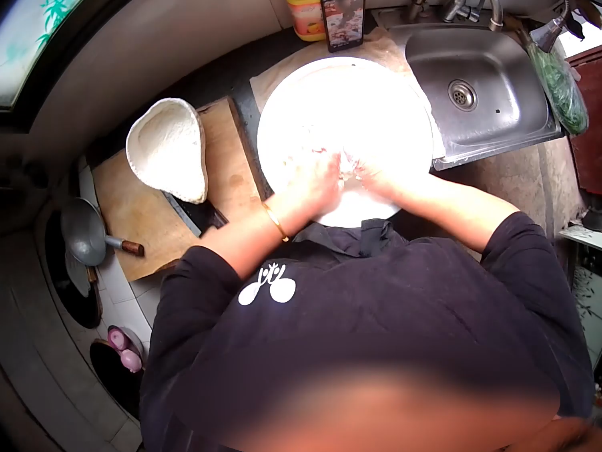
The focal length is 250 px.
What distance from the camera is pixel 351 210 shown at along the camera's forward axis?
434 millimetres

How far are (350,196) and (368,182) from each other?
3.89 inches

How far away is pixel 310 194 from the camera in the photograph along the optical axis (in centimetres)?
35.9

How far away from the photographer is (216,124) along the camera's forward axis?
17.59 inches

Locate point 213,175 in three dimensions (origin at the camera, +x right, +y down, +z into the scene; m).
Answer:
(-0.176, -0.101, 0.466)

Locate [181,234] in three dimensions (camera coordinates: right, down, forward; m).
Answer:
(-0.270, 0.018, 0.510)

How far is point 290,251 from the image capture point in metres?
0.432

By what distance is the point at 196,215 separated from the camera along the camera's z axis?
1.580 feet

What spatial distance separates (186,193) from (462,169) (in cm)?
150.8

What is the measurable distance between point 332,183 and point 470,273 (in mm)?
241

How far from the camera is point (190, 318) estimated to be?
0.224 metres

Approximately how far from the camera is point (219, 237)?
1.041 ft

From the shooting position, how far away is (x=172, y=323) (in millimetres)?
217

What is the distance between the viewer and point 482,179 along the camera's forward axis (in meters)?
1.157

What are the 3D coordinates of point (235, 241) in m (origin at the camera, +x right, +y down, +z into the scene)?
(-0.084, 0.019, 0.308)

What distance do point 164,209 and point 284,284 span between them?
1.354 feet
